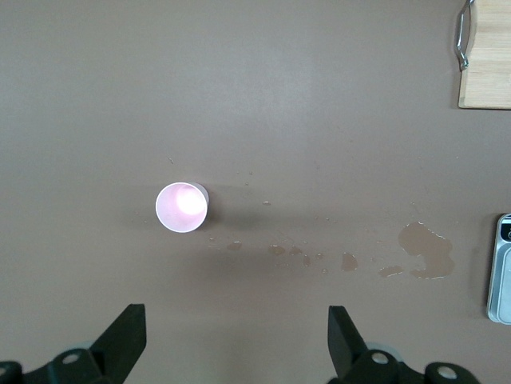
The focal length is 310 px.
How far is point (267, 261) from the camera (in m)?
0.56
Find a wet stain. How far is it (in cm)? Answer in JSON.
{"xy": [389, 271], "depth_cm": 56.1}
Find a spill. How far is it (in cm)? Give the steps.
Location: (419, 240)
Opposite edges: (413, 255), (450, 241)
Apparent size = √((450 − 413)² + (255 − 241)²) = 40 px
Real size ≈ 7.0 cm
Depth = focal length × real size / apparent size = 310 × 7.0 / 40 = 54.2 cm
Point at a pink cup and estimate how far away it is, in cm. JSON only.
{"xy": [181, 202], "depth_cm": 52.9}
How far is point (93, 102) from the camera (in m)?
0.51
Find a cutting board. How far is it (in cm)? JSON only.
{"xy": [485, 88], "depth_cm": 50.4}
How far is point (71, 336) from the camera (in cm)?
57.8
